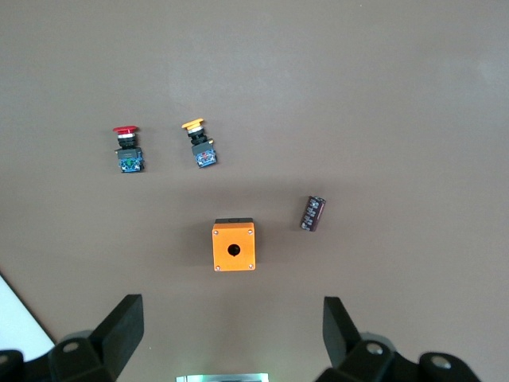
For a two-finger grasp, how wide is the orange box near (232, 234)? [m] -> 0.071
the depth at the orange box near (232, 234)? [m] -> 0.528
